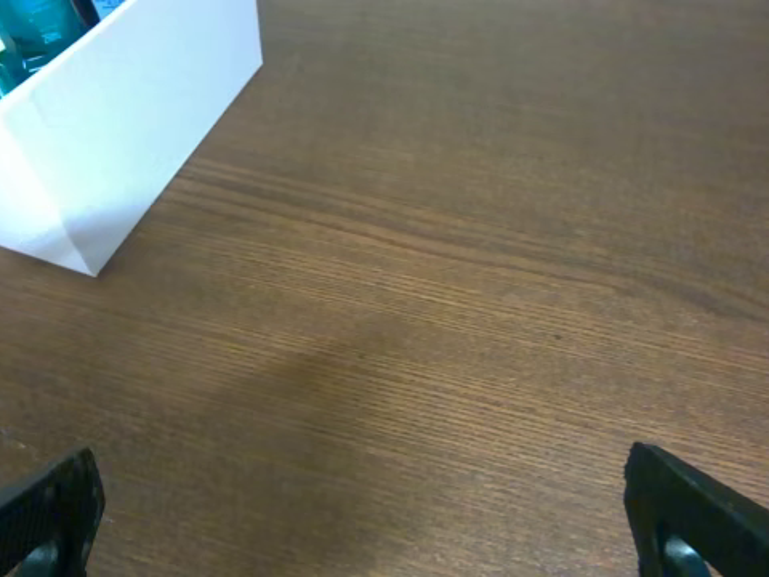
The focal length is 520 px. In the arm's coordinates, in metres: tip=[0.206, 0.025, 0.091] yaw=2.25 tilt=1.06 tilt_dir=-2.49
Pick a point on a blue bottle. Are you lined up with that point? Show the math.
Blue bottle: at (40, 24)
Going straight down, the gripper lands at: (336, 564)
Offset right in the image ≈ -0.160 m
Offset up in the image ≈ 0.235 m
Image right, in the arm's axes = (cos(yaw), sin(yaw)) = (cos(2.25), sin(2.25)) = (-0.628, 0.778)
Image up, in the arm's axes = (-sin(yaw), cos(yaw)) = (-0.778, -0.628)
Move = offset right × image right + offset up × image up = -0.160 × (-0.628, 0.778) + 0.235 × (-0.778, -0.628) = (-0.082, -0.272) m
Goal = tip + move = (0.206, 0.025) + (-0.082, -0.272) = (0.124, -0.247) m
Length of the move = √((-0.082)² + (-0.272)²) = 0.284 m
Lined up (within 0.02 m)? 0.284 ≥ 0.02, so no
